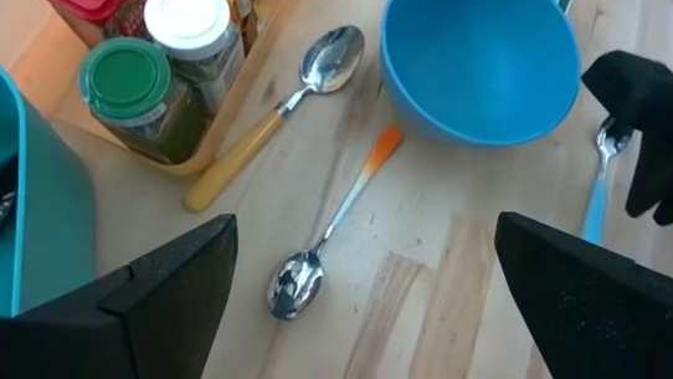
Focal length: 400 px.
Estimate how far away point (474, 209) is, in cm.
32.3
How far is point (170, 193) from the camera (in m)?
0.29
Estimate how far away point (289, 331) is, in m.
0.28
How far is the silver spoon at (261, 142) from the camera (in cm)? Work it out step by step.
True size: about 18.3 cm
Endpoints: (206, 208), (359, 29)
Apparent size = sqrt((359 - 206)^2 + (208 - 29)^2) = 235 px
Depth = focal length * true size / apparent size = 400 * 18.3 / 235 = 31.1 cm
